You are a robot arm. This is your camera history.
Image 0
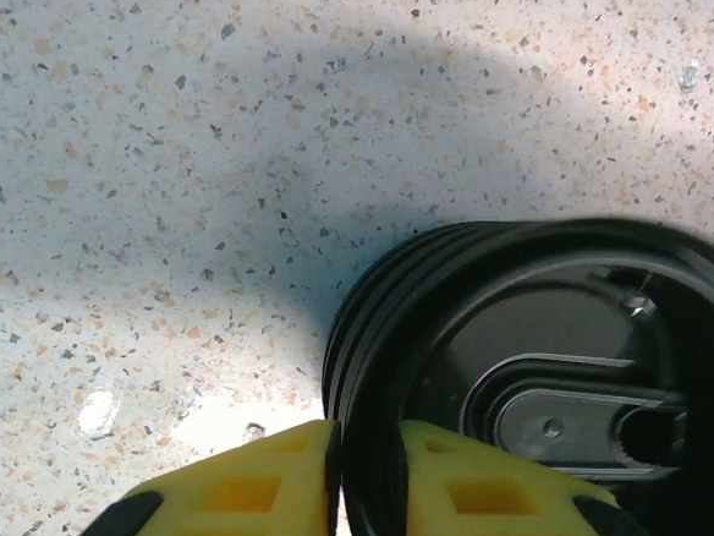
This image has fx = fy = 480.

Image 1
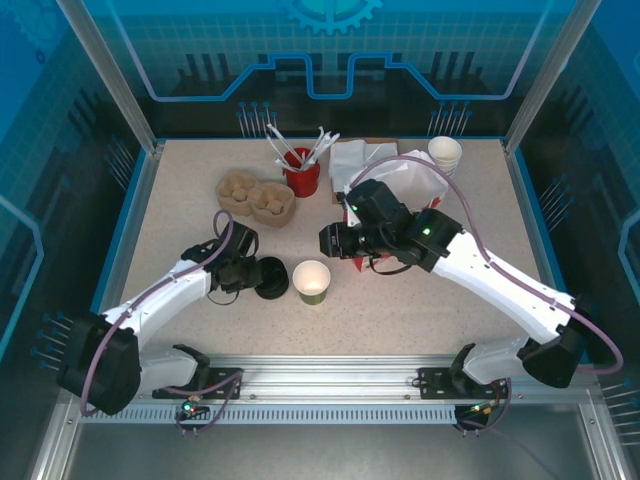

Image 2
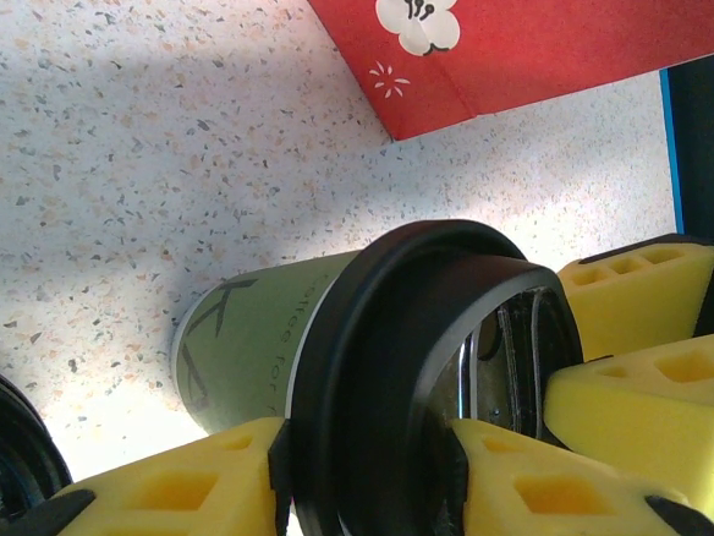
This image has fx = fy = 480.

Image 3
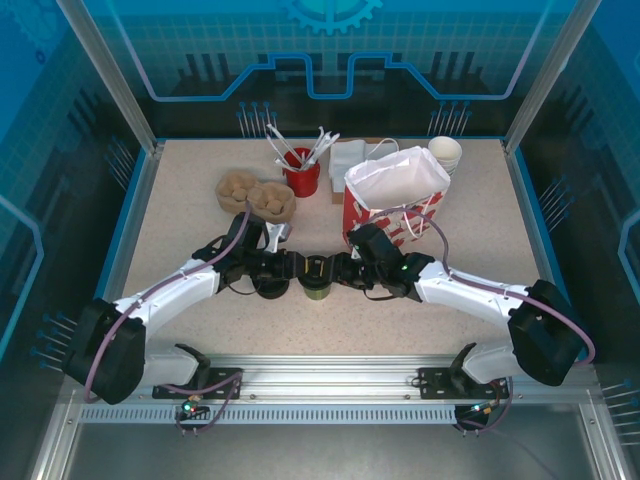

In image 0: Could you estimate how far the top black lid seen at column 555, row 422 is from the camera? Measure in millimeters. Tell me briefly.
103 mm or so.
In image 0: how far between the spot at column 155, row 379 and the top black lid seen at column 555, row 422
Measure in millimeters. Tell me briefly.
109 mm
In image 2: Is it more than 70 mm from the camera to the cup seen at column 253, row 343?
yes
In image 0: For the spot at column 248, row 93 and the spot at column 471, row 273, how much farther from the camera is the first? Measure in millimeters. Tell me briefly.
The spot at column 248, row 93 is farther by 49 mm.
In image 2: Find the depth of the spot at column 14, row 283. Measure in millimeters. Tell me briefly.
Looks like 143 mm.
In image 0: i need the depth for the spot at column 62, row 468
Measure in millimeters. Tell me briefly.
Roughly 139 mm from the viewpoint.
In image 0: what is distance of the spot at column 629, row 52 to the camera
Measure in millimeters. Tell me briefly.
Around 154 mm.
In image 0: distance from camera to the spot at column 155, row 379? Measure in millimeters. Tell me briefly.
It's 140 mm away.
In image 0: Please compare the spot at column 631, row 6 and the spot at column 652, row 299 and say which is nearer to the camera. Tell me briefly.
Going with the spot at column 652, row 299.
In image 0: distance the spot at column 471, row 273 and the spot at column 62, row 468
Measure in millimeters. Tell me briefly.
~133 mm
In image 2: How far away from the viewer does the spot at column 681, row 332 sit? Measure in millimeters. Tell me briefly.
152 mm.
